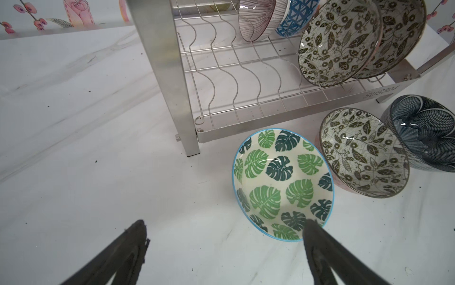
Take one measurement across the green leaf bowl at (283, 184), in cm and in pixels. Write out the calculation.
True span: about 12.3 cm
Opposite edges: (241, 210), (323, 156)
Span in the image = sqrt((323 - 241)^2 + (210 - 156)^2) = 98 px
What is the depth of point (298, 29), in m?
0.311
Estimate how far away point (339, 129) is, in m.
0.260
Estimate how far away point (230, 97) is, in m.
0.293
